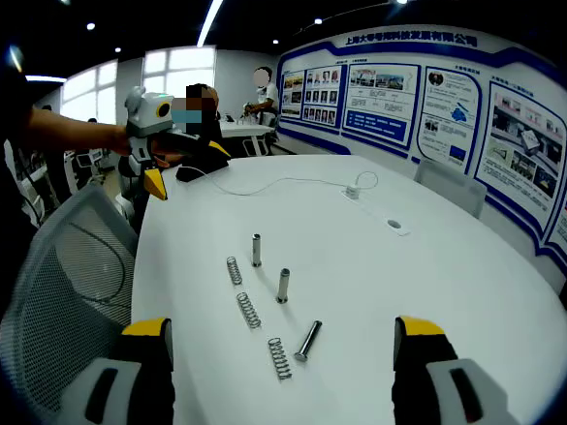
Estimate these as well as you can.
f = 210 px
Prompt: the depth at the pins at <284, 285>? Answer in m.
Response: 0.25 m.

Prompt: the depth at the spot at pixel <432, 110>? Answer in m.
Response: 1.50 m.

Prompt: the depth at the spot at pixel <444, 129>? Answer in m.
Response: 1.45 m.

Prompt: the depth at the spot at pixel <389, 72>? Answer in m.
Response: 1.80 m.

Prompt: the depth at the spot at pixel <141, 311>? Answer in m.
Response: 0.22 m.

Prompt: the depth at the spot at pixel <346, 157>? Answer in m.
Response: 1.16 m.

